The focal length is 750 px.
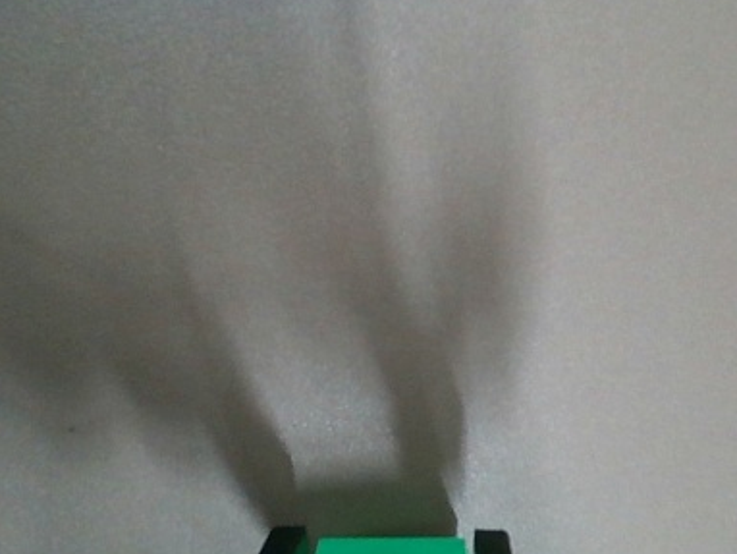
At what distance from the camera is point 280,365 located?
0.494 feet

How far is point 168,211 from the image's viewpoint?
0.471ft

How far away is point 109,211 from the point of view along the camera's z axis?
0.471 ft

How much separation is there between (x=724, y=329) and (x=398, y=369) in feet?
0.233

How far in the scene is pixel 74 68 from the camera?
0.138 m

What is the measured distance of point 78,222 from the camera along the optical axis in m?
0.144

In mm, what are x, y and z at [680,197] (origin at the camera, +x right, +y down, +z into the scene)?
(63, -16, 148)

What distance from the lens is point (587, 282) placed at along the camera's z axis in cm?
14.9

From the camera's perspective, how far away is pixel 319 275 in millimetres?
146

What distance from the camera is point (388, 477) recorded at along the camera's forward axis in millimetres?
160

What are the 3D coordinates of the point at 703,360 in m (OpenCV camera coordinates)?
(0.073, 0.018, 0.156)

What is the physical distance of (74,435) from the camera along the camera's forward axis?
0.501 ft

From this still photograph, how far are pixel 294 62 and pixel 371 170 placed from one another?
0.023 m

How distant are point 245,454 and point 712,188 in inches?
4.34

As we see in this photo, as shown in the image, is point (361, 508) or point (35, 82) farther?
point (361, 508)

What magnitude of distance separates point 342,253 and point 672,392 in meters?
0.078

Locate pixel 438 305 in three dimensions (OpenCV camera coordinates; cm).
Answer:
(1.4, 0.6, 14.9)

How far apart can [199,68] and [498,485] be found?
0.105m

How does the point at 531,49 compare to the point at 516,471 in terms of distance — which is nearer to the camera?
the point at 531,49

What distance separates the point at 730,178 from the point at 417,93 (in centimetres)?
6.6
